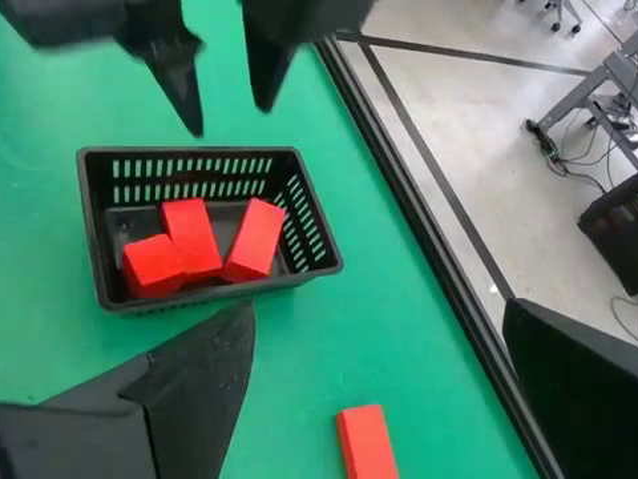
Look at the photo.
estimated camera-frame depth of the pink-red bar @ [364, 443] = 27.1 centimeters.
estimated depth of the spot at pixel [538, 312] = 9.2 centimeters.
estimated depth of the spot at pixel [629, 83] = 207.2 centimeters.
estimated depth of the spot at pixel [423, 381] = 33.5 centimeters.
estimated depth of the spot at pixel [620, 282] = 200.6 centimeters.
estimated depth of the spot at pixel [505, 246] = 177.8 centimeters.
